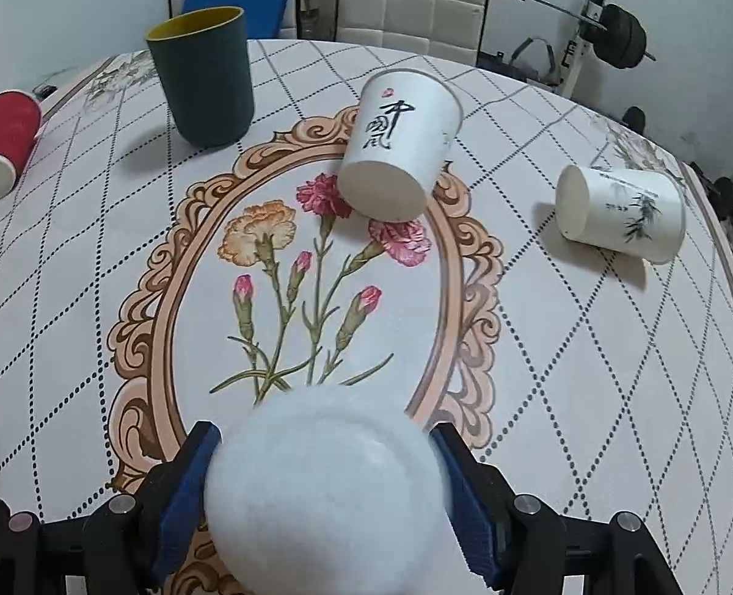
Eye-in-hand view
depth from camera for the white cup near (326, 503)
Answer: 8.3 centimetres
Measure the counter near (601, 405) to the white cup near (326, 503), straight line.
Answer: 16.0 centimetres
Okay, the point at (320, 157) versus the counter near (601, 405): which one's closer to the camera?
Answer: the counter near (601, 405)
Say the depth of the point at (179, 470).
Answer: 8.0 centimetres
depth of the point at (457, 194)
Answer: 23.1 centimetres
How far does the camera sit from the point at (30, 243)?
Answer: 19.1 centimetres
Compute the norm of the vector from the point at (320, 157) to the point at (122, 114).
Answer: 22.1 centimetres
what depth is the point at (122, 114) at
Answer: 27.5 centimetres
